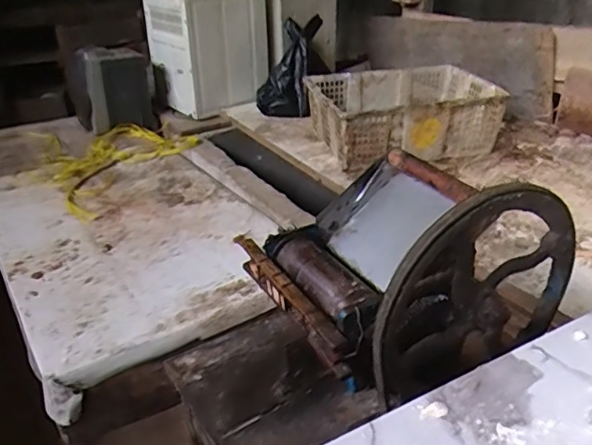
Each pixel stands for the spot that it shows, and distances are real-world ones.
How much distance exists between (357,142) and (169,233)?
0.522 metres

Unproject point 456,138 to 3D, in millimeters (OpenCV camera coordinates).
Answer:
(433, -226, 1479)

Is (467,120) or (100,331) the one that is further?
(467,120)

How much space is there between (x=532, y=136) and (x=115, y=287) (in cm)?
123.0

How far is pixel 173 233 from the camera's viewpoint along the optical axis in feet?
4.032

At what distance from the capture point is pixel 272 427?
725 millimetres

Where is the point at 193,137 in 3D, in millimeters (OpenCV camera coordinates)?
(-318, -264, 1709)

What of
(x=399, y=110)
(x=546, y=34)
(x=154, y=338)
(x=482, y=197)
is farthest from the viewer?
(x=546, y=34)

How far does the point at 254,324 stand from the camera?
903mm

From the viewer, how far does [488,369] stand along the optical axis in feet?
1.594

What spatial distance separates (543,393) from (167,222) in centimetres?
97.4

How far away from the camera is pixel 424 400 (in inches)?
17.89

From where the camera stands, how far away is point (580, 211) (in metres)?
1.209

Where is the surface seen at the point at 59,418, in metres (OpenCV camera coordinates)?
(-0.366, 0.304, 0.852)

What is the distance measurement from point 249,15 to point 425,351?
61.70 inches

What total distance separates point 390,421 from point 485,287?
193 mm

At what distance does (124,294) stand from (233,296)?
0.199 m

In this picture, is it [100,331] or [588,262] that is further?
[588,262]

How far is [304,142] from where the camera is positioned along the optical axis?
1.651m

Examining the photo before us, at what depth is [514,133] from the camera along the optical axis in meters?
1.625

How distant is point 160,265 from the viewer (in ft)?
3.614

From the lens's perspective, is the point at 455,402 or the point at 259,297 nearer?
the point at 455,402

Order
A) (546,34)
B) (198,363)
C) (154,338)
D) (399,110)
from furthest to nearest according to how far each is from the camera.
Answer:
1. (546,34)
2. (399,110)
3. (154,338)
4. (198,363)
